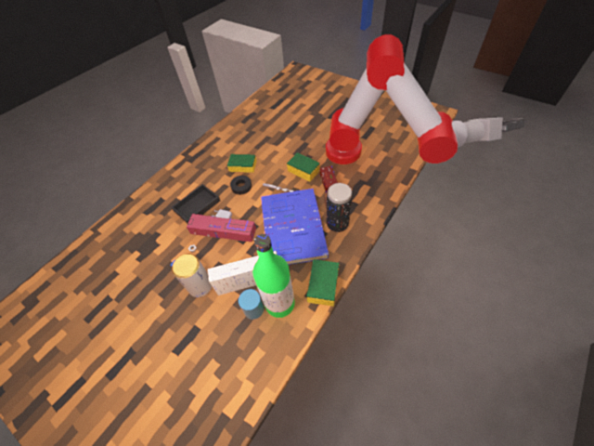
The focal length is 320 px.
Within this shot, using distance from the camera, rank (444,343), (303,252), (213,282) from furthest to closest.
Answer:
(444,343)
(303,252)
(213,282)

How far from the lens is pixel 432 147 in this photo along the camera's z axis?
849mm

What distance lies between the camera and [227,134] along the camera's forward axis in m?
1.228

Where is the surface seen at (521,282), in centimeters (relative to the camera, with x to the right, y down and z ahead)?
(110.8, 29.1, 158.5)

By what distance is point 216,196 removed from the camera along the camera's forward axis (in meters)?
1.018

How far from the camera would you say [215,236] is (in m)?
0.948

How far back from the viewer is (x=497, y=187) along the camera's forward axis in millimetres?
1938

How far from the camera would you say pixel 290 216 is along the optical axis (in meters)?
0.955

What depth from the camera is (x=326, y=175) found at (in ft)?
3.366

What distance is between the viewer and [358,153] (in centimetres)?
107.9

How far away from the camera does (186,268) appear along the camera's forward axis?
0.759m

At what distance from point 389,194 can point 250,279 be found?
0.507 m

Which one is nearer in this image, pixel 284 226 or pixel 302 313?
pixel 302 313

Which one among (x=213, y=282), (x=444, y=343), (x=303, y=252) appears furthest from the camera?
(x=444, y=343)

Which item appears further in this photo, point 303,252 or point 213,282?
point 303,252

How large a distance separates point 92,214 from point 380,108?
1828 mm

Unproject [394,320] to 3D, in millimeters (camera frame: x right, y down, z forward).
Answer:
(463, 458, 1516)

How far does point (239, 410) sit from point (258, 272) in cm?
31.0

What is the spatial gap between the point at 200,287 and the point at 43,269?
506 millimetres

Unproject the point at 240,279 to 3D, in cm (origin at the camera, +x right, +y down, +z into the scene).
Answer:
(-14.2, 14.2, 80.8)

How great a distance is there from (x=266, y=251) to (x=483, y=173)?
191.2 cm

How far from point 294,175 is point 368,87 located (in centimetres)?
35.3
